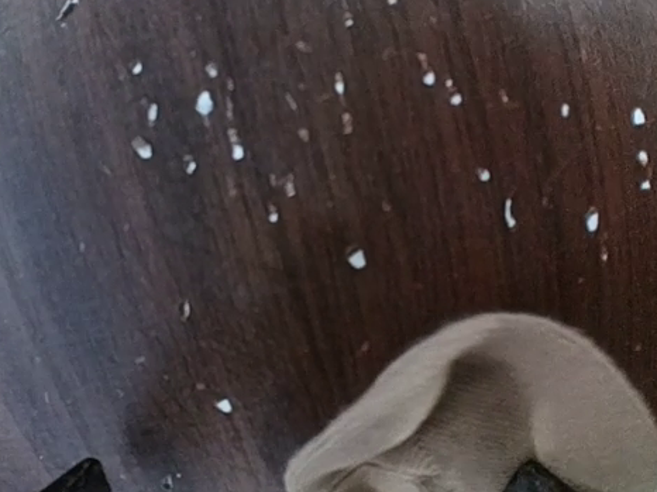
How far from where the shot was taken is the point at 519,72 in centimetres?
8.1

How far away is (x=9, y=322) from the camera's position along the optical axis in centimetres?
9.3

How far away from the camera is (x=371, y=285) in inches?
3.49

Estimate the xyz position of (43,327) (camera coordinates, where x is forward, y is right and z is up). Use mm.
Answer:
(93, -65, -19)

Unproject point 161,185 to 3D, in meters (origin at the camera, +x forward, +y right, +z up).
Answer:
(0.087, -0.032, 0.012)

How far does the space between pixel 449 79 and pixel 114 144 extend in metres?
0.07

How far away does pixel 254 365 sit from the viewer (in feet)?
0.30

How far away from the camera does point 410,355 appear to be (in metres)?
0.09

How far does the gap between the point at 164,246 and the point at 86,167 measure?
23 mm

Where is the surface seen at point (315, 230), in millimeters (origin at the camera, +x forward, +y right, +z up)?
(87, -2, 3)

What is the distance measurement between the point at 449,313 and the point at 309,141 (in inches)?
1.65

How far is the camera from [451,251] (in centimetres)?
8.7

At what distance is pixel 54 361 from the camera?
9.5 centimetres

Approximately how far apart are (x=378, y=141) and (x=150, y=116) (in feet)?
0.14

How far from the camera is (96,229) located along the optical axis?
89 mm

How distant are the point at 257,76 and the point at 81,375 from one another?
0.247 ft

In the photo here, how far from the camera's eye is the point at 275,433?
95mm

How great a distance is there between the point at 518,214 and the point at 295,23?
55 millimetres
